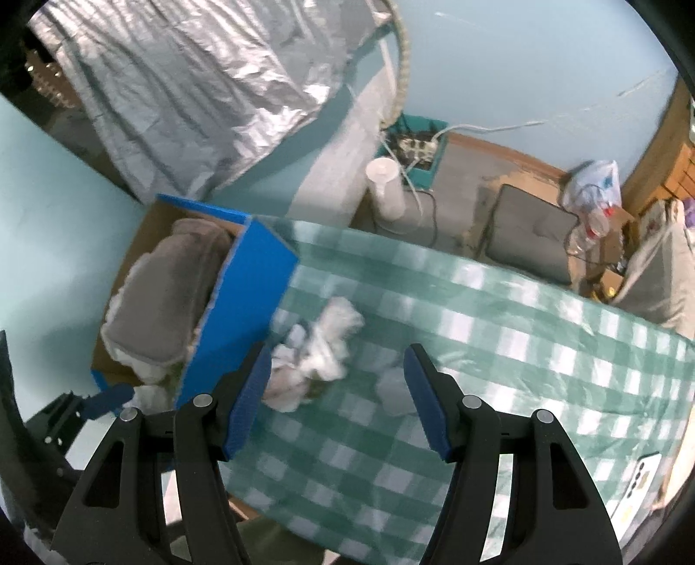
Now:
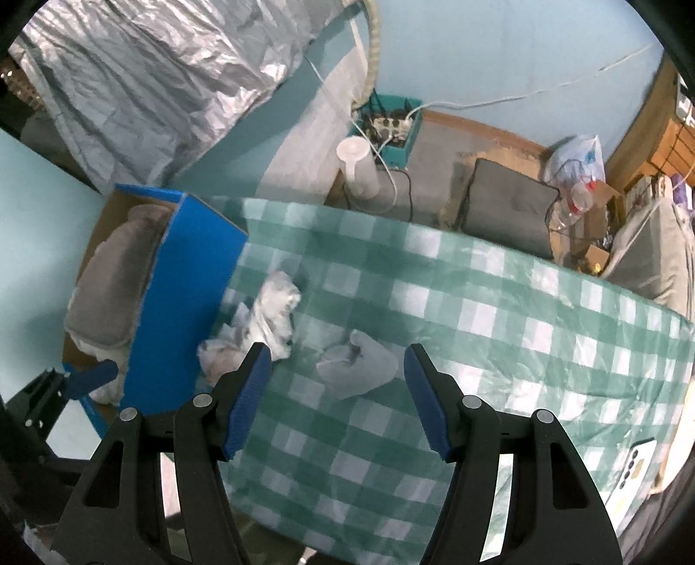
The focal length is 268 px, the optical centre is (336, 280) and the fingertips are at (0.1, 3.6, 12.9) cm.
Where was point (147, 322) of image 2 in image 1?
[204, 341]
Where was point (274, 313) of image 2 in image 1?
[334, 337]
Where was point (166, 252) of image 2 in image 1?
[230, 272]
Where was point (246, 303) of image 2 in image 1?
[302, 325]
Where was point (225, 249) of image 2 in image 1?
[279, 270]
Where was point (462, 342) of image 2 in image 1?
[499, 365]
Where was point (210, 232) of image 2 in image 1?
[268, 253]
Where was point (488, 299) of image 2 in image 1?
[523, 328]
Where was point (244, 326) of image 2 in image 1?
[303, 348]
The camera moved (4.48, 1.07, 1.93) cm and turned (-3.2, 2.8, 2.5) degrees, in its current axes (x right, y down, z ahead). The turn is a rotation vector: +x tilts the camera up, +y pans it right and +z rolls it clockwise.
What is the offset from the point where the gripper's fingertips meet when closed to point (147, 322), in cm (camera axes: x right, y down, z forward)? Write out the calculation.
In image 1: (204, 341)
Lens distortion: too large to triangulate
Depth by eye ≈ 20.1 cm
Right of the camera ≈ -17.6 cm
Down from the camera ≈ 3.9 cm
From the fingertips = (right, down, depth) - fingertips = (-17.6, 3.9, 20.1) - (0.1, 3.6, 12.9) = (-17.7, 0.3, 7.2) cm
Would the fingertips close on that exact spot? no
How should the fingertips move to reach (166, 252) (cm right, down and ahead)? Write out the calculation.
In image 1: (230, 272)
Lens distortion: too large to triangulate
Depth by eye ≈ 20.6 cm
Right of the camera ≈ -15.4 cm
Down from the camera ≈ -2.6 cm
From the fingertips = (right, down, depth) - fingertips = (-15.4, -2.6, 20.6) - (0.1, 3.6, 12.9) = (-15.5, -6.2, 7.7) cm
Would the fingertips close on that exact spot? no
